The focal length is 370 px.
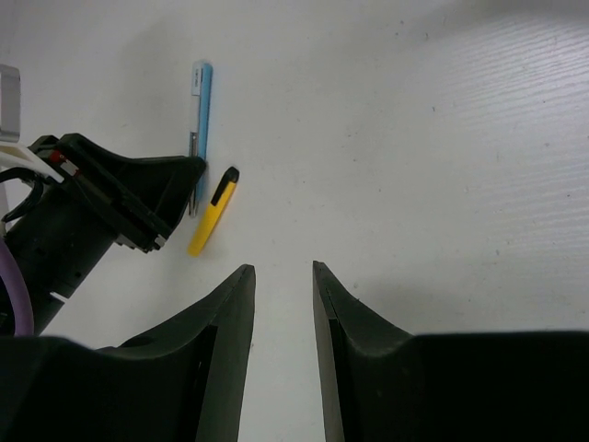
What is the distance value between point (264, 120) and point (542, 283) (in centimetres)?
22.2

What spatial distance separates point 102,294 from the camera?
480mm

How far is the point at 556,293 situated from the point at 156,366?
220 mm

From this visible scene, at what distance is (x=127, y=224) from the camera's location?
25.4 centimetres

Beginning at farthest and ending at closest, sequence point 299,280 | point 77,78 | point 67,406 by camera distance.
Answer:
point 77,78 > point 299,280 > point 67,406

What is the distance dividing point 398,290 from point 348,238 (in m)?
0.051

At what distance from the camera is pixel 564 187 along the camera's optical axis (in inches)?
7.47

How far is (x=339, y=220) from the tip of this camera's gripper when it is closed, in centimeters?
12.6

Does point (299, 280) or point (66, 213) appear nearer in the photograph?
point (66, 213)

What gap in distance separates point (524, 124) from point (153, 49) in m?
0.337

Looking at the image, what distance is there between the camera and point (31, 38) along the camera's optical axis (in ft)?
1.663

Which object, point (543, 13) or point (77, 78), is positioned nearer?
point (543, 13)

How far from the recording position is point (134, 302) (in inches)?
17.22

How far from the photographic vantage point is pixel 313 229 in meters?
0.282

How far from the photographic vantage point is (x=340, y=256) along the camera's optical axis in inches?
10.68

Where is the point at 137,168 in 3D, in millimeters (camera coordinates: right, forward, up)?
(-119, 272, 41)

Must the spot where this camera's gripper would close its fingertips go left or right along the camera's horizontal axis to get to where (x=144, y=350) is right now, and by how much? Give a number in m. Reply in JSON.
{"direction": "left", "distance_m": 0.022}

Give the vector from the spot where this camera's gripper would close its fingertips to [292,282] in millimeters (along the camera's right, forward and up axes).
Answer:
(2, 150, -29)

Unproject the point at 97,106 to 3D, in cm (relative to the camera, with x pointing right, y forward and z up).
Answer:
(-24.0, 43.3, 14.1)

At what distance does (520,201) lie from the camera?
0.662 ft

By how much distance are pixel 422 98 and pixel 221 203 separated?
0.186 meters

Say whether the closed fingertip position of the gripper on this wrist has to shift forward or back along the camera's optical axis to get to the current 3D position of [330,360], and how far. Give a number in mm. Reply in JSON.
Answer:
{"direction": "back", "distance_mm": 76}

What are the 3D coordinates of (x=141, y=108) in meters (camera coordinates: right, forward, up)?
(-0.165, 0.384, 0.123)

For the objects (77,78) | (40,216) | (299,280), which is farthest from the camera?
(77,78)

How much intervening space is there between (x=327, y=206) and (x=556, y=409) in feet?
0.803

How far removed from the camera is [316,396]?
29.9cm

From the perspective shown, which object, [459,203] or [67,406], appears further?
[459,203]
